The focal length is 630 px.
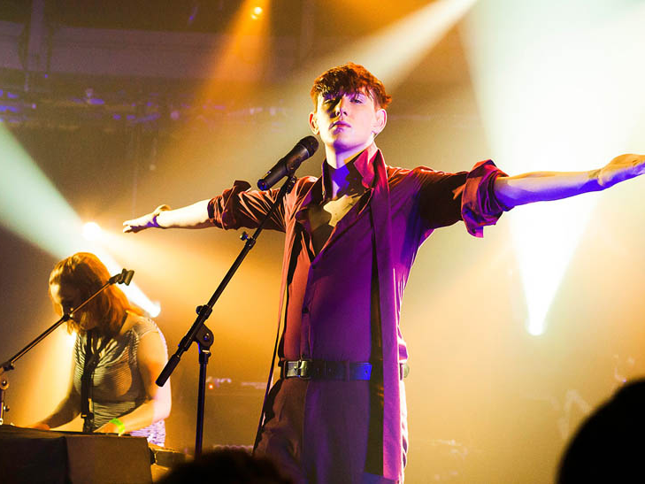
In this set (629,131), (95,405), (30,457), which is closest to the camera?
(30,457)

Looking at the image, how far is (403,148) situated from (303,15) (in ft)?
5.86

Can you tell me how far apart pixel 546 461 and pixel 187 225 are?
4.68 m

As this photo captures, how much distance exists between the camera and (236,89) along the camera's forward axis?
6750 mm

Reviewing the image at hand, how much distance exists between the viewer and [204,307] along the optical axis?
2384mm

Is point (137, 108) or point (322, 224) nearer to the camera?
point (322, 224)

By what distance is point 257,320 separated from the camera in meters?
6.95

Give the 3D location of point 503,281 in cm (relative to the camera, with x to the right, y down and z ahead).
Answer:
(191, 42, 655)

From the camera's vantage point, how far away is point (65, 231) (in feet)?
22.5

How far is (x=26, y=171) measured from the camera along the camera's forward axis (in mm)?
6799

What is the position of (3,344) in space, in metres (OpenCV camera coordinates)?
(-3.40, 1.10, 6.77)

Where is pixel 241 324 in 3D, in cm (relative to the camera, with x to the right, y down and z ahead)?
(-90, 91, 695)

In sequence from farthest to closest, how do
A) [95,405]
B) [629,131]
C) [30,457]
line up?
[629,131]
[95,405]
[30,457]

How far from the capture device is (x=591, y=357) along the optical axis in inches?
251

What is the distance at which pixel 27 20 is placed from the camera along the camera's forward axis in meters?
7.16

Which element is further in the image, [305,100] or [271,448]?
[305,100]

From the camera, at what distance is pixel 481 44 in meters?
6.32

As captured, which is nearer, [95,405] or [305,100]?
[95,405]

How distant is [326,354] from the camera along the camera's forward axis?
6.80 feet

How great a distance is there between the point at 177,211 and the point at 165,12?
4807mm

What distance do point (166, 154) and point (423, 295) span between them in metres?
3.18

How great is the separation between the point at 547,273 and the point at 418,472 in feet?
7.90

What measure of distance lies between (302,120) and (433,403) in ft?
10.7
